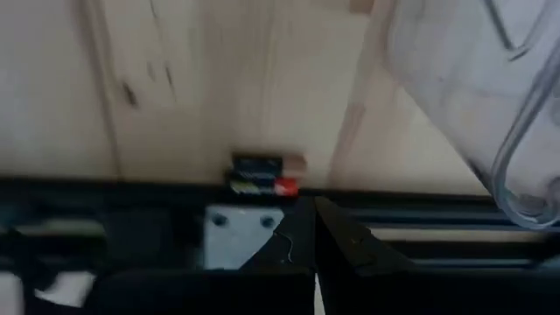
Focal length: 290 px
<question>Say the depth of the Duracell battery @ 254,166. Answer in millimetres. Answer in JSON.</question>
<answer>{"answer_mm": 180}</answer>
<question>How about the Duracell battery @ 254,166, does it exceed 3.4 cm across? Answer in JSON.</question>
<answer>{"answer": false}</answer>
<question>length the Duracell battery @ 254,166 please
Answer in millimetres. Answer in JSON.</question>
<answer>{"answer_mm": 48}</answer>
